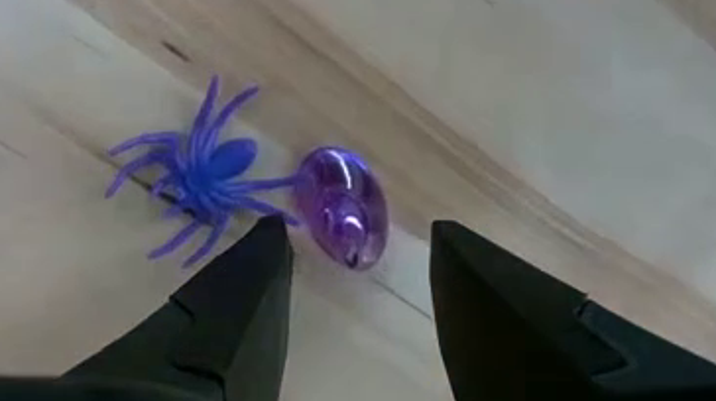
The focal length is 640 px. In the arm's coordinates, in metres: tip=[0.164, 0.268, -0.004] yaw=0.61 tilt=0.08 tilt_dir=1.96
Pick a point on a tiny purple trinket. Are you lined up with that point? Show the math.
Tiny purple trinket: at (337, 193)
Spot straight below the gripper: (366, 248)
Error right in the picture ≈ -0.005 m
Error up in the picture ≈ 0.011 m
Picture right, in the arm's axes = (cos(yaw), sin(yaw)) = (cos(0.61), sin(0.61)) = (0.820, 0.573)
Picture up, in the arm's axes = (-sin(yaw), cos(yaw)) = (-0.573, 0.820)
Move = error right * picture right + error up * picture up = -0.005 * (0.820, 0.573) + 0.011 * (-0.573, 0.820) = (-0.010, 0.006) m
Goal = tip + move = (0.164, 0.268) + (-0.010, 0.006) = (0.154, 0.274) m
Length of the move = sqrt((-0.010)^2 + 0.006^2) = 0.012 m
Lined up (within 0.02 m)? 0.012 < 0.02, so yes
